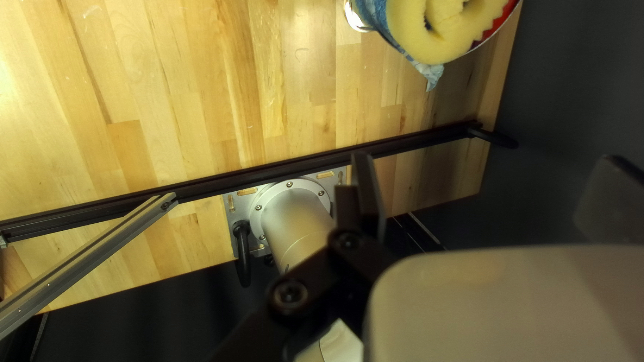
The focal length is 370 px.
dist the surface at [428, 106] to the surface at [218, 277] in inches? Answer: 22 inches
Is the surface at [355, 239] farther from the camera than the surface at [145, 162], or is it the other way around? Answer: the surface at [145, 162]
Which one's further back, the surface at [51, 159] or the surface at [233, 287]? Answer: the surface at [233, 287]
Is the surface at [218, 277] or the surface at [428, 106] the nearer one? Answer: the surface at [428, 106]
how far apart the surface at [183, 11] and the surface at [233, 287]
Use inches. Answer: 23 inches
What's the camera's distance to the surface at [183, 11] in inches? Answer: 15 inches
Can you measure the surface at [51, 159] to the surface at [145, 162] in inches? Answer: 4 inches
